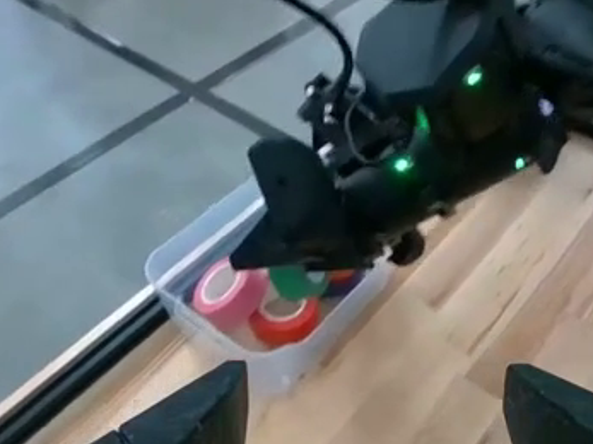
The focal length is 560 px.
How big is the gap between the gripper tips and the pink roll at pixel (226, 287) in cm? roughly 38.3 cm
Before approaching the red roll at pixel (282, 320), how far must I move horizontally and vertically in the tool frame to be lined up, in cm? To center the red roll at pixel (282, 320) on the tool axis, the gripper moves 5.0 cm to the left and 11.9 cm down.
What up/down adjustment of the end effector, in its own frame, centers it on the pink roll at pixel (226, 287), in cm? The gripper's vertical error to the pink roll at pixel (226, 287), expressed in its own frame, is 9.6 cm down.
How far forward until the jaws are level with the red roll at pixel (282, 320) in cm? The red roll at pixel (282, 320) is 33.9 cm ahead.
